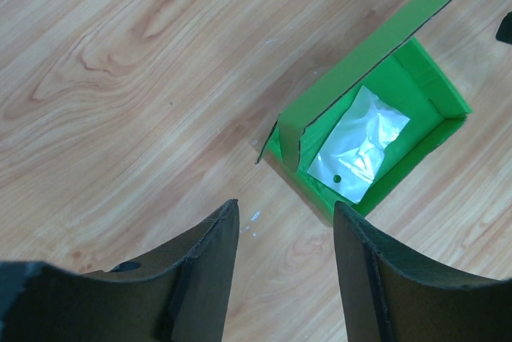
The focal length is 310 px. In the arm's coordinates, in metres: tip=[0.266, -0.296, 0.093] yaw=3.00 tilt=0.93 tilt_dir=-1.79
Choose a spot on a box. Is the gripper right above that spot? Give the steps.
Box: pixel (409, 80)
Spot straight below the gripper: (273, 198)
Gap right in the image ≈ 0.104 m
Gap up in the image ≈ 0.093 m
Image right, in the arm's axes = (cos(yaw), sin(yaw)) = (cos(3.00), sin(3.00)) = (-0.990, 0.141)
Image up, in the arm's axes = (-sin(yaw), cos(yaw)) = (-0.141, -0.990)
Move = gap right × image right + gap up × image up = 0.104 × (-0.990, 0.141) + 0.093 × (-0.141, -0.990) = (-0.116, -0.077) m
Goal = tip + move = (0.266, -0.296) + (-0.116, -0.077) = (0.150, -0.373) m
Distance to move = √((-0.116)² + (-0.077)²) = 0.139 m
Lined up (within 0.02 m)? 0.139 ≥ 0.02, so no
